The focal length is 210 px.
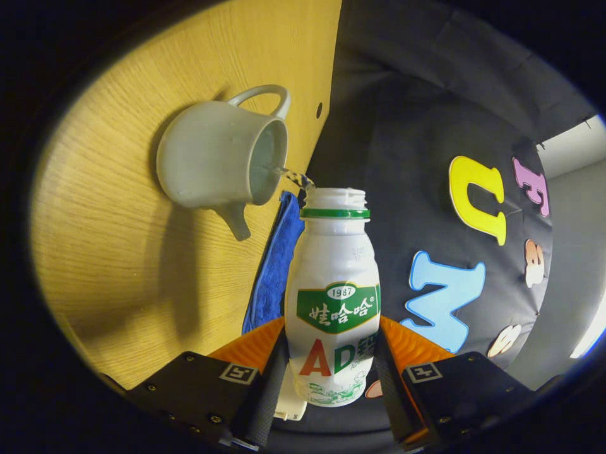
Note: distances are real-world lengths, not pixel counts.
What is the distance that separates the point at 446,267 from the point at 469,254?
0.332 feet

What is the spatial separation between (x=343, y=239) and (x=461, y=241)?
0.559 m

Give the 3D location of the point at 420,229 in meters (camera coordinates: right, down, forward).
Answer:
(0.314, 0.007, 0.476)

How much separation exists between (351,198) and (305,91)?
385 millimetres

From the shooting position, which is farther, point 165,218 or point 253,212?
point 253,212

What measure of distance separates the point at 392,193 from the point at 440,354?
51.1 centimetres

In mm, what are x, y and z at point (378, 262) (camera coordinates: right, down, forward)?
(190, 103, 479)

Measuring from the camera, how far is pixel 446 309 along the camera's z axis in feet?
1.372

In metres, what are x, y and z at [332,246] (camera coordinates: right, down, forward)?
(0.014, 0.011, 0.097)

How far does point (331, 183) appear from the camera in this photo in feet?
1.820

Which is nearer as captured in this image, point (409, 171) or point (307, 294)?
point (307, 294)

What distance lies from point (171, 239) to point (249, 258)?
0.191 meters

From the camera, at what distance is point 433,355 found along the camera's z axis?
6.6 centimetres

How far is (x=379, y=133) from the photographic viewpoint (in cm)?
53.4

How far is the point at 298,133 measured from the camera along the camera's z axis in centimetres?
39.9

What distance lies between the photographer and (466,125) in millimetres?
459

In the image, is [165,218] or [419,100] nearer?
[165,218]

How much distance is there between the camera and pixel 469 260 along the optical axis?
43.5 cm

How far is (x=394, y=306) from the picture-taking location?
44.7 centimetres

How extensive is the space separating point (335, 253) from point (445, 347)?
655mm

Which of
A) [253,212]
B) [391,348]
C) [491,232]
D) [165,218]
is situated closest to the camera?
[391,348]

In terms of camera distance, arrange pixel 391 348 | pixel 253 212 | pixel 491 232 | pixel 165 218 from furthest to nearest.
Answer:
1. pixel 491 232
2. pixel 253 212
3. pixel 165 218
4. pixel 391 348

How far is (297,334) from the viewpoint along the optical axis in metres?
0.098
